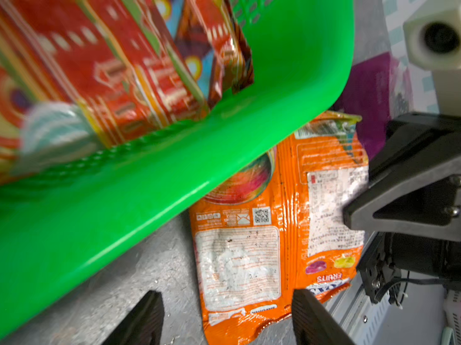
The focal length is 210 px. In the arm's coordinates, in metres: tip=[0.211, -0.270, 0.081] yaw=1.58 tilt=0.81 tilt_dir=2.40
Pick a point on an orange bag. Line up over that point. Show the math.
Orange bag: at (260, 254)
Where the gripper would land: (167, 266)
Gap right in the image ≈ 0.054 m
Gap up in the image ≈ 0.009 m
Image right, in the arm's axes = (cos(yaw), sin(yaw)) = (cos(1.58), sin(1.58)) = (-0.009, 1.000)
Image up, in the arm's axes = (-sin(yaw), cos(yaw)) = (-1.000, -0.009)
Move = gap right × image right + gap up × image up = 0.054 × (-0.009, 1.000) + 0.009 × (-1.000, -0.009) = (-0.009, 0.054) m
New position = tip + move = (0.211, -0.270) + (-0.009, 0.054) = (0.202, -0.216) m
Length of the move = √((-0.009)² + 0.054²) = 0.055 m
Lined up to begin with (within 0.02 m)? 0.055 ≥ 0.02, so no
